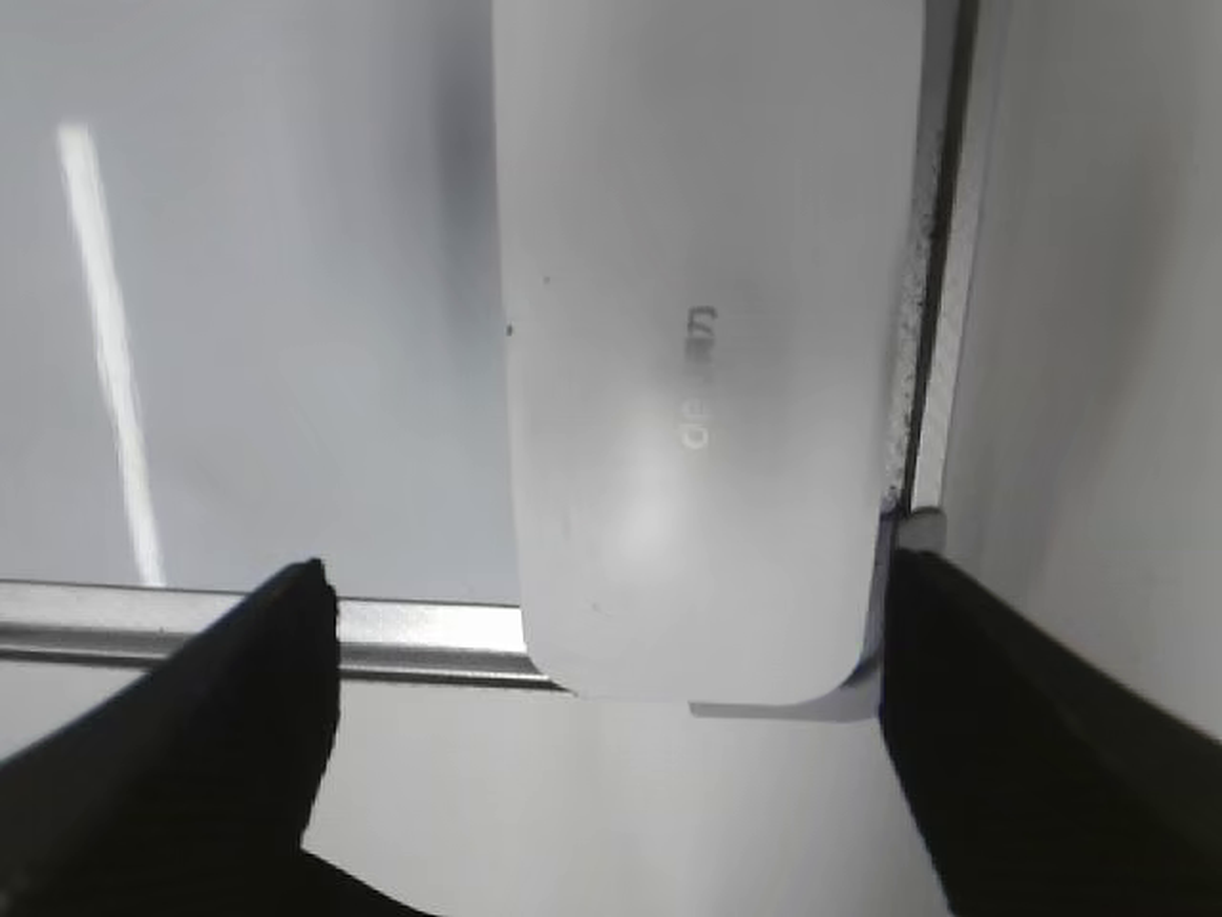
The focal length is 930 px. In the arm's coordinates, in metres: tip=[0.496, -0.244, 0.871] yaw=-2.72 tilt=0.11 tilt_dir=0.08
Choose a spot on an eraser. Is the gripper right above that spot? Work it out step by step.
Eraser: at (697, 342)
Going straight down, the gripper lands at: (630, 450)
Gap right in the image ~ 0.011 m
Gap up in the image ~ 0.020 m
Image right, in the arm's axes = (cos(yaw), sin(yaw)) = (cos(-2.72), sin(-2.72)) = (-0.912, -0.409)
Image up, in the arm's axes = (-sin(yaw), cos(yaw)) = (0.409, -0.912)
Move = gap right * image right + gap up * image up = 0.011 * (-0.912, -0.409) + 0.020 * (0.409, -0.912) = (-0.002, -0.023) m
Target = tip + move = (0.496, -0.244) + (-0.002, -0.023) = (0.494, -0.267) m
Length of the move = sqrt((-0.002)**2 + (-0.023)**2) = 0.023 m
Lined up (within 0.02 m)? 0.023 >= 0.02, so no
